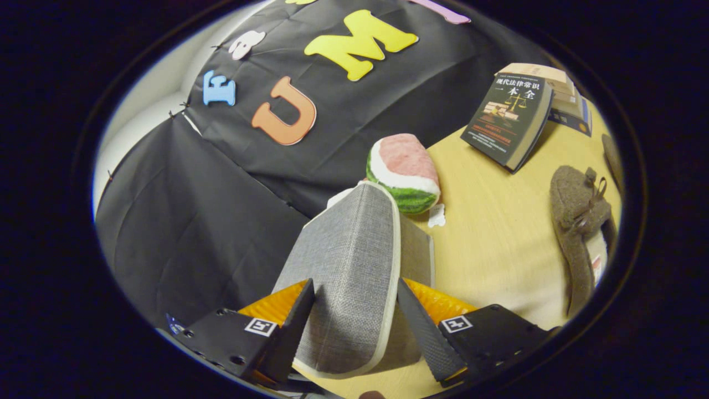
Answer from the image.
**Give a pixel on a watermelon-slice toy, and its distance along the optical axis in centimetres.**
(407, 172), 33 centimetres

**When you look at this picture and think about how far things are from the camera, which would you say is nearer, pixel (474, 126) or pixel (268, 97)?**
Pixel (474, 126)

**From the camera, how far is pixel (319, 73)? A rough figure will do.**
51 centimetres

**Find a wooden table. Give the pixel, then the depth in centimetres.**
(498, 233), 20 centimetres

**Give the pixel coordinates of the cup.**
Not in frame

